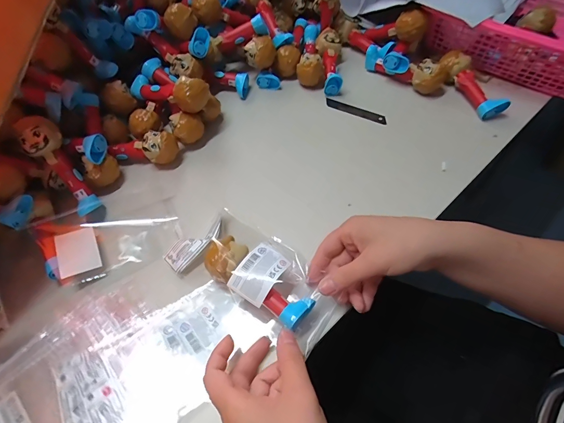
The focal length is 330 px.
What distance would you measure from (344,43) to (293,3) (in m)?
0.112

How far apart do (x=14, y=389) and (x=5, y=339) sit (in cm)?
6.1

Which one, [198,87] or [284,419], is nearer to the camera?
[284,419]

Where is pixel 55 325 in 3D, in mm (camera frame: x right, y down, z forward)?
(-236, 119, 341)

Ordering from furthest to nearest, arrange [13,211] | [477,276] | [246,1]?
[246,1], [13,211], [477,276]

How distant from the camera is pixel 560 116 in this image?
975 millimetres

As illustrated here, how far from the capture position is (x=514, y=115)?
0.485 metres

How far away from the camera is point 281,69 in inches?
21.22

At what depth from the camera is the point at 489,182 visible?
1.344 metres

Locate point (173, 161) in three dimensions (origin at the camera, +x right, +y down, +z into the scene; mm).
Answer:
(-153, -70, 464)

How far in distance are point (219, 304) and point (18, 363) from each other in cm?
19.9

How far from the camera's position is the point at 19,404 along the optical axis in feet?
0.984

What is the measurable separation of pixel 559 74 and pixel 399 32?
0.230m

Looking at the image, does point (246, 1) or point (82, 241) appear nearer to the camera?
point (82, 241)

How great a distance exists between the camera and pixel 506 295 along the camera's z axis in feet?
1.047

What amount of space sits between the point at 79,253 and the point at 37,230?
0.063 meters

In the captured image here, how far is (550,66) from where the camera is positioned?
461 mm

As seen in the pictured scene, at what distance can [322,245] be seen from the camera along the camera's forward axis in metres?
0.349

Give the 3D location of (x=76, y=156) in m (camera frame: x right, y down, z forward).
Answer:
(-0.259, -0.069, 0.412)

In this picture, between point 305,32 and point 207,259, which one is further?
point 305,32

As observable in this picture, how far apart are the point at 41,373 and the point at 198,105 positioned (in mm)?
346

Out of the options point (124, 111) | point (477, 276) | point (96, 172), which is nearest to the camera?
point (477, 276)

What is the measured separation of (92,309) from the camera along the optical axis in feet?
1.144
